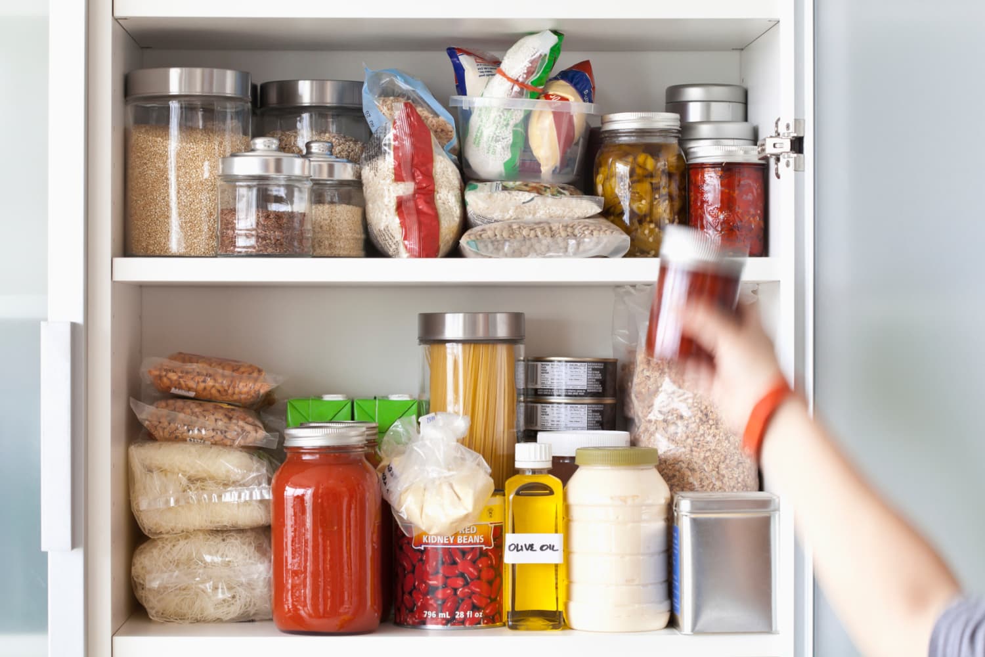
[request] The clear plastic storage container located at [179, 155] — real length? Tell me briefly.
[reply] Estimated 0.16 m.
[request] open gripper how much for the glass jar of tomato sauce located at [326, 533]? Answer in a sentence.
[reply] I'd say 0.09 m.
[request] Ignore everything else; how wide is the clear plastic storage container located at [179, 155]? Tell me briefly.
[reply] About 0.11 m, judging by the image.
